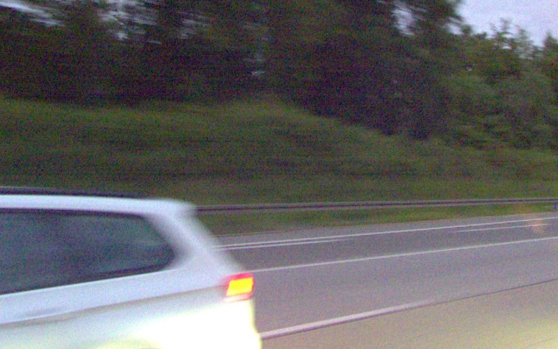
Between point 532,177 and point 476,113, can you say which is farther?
point 476,113

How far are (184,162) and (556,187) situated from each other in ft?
114

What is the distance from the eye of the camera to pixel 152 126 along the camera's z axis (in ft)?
80.8

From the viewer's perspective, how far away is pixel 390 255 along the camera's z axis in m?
13.3

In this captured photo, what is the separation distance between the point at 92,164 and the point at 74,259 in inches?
742

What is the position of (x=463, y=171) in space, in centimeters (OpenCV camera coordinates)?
(1249, -22, 4186)

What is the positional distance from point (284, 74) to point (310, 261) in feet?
112

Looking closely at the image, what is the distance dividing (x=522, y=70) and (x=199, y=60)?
51.9 m

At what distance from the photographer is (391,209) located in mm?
28605

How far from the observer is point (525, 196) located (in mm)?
43925

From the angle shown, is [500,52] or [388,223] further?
[500,52]

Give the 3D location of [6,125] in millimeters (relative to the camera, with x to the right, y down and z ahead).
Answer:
(-8957, -1547, 20457)

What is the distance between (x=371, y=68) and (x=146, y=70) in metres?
18.9

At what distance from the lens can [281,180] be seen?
2814cm

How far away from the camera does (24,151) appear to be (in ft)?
67.0

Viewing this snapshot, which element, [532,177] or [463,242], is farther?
[532,177]

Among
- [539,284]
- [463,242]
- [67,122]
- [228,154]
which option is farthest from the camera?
[228,154]

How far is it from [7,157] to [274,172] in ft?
38.9

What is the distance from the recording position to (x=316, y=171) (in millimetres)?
30213

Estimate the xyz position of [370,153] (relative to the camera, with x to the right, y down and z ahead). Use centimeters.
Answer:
(497, -109, 3353)

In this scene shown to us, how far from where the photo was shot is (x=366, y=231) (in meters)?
21.0

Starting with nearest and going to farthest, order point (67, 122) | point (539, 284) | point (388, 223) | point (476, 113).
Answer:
point (539, 284), point (67, 122), point (388, 223), point (476, 113)

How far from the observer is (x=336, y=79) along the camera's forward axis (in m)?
45.7
